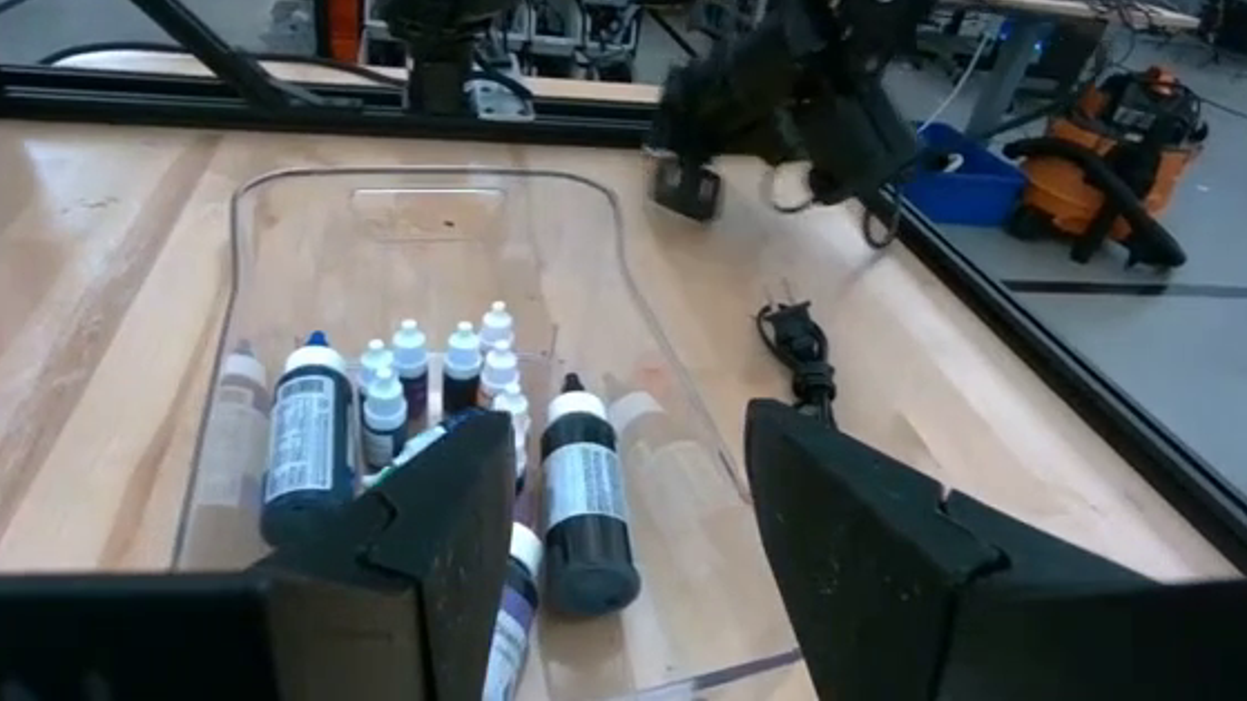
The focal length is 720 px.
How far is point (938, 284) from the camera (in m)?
0.516
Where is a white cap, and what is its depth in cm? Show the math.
Position in the image: (462, 344)
Endpoints: (462, 322), (462, 378)
Apparent size = 378 - 322 = 56 px
Actual size ≈ 2.6 cm
Depth = focal length × actual size / apparent size = 720 × 2.6 / 56 = 33.4 cm
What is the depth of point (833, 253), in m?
0.535
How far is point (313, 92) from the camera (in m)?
0.618
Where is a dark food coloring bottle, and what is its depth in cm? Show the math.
Position in the image: (592, 577)
Endpoints: (545, 496), (623, 493)
Apparent size = √((623 - 545)² + (496 - 493)²) = 78 px
Actual size ≈ 2.9 cm
Depth = focal length × actual size / apparent size = 720 × 2.9 / 78 = 26.8 cm
